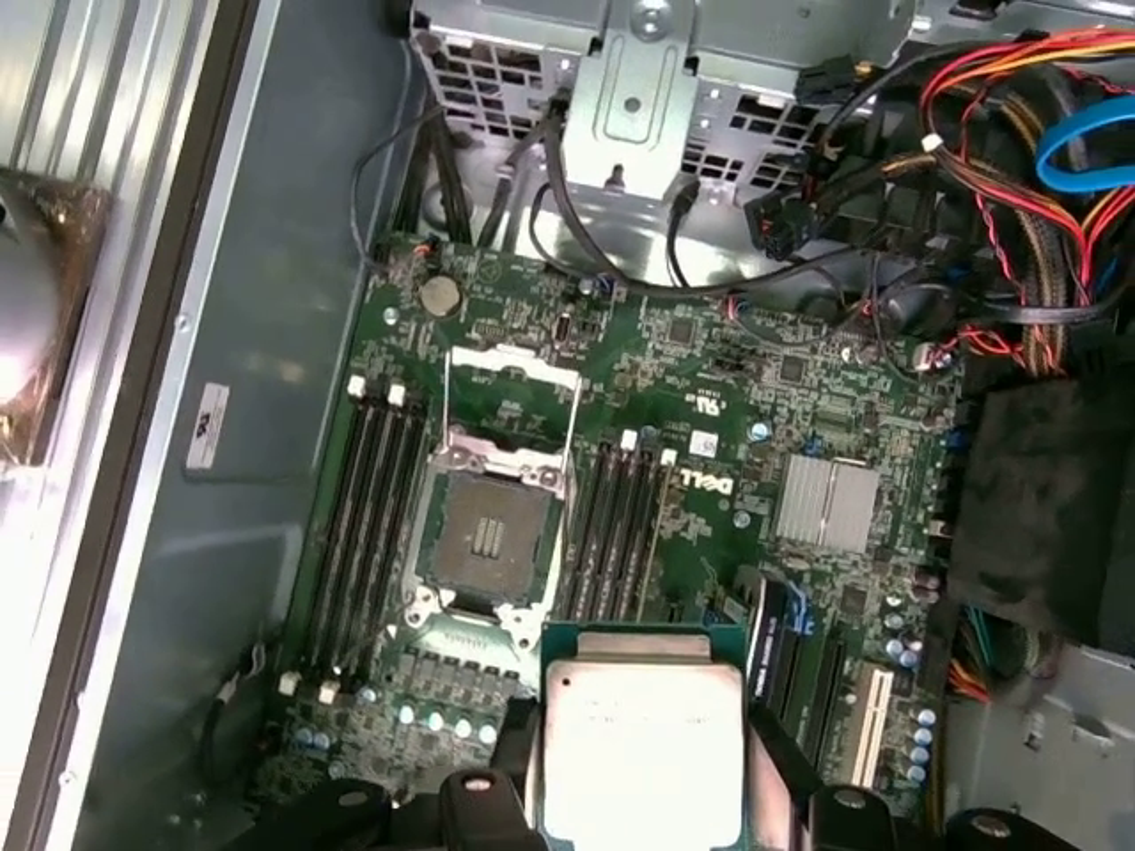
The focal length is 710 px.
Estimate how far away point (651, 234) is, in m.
0.37
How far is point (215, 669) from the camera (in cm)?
29.7
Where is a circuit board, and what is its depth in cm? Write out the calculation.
Position in the image: (557, 447)
Edges: (312, 515), (924, 630)
Size in the image = √((924 − 312)² + (630 − 515)²) = 623 px
Physical size ≈ 30.9 cm
Distance from the camera = focal length × physical size ÷ size in the image = 710 × 30.9 ÷ 623 = 35.2 cm
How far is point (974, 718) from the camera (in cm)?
31.9
